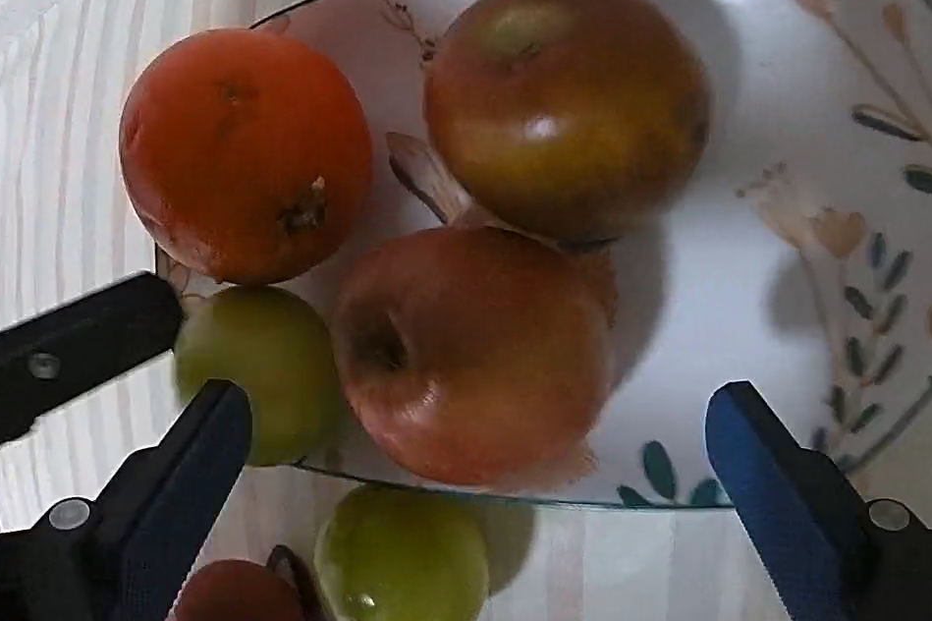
**Question:** Which is the more distant of the brown fruit and the dark red-green apple at (565, 101)?
**Answer:** The more distant is the brown fruit.

**Question:** In this image, which is closer: the green apple at (259, 372) or the floral plate?
**Answer:** Should be the floral plate.

**Question:** How wide does the hand have to open to take the dark red-green apple at (565, 101)?
**Answer:** It's about 0.06 m across.

**Question:** To pick up the red apple at (469, 354), how wide is it across?
**Answer:** It measures about 0.06 m.

**Question:** Give the 3D distance separating the green apple at (259, 372) and the dark red-green apple at (565, 101).
**Answer:** Just about 0.10 m.

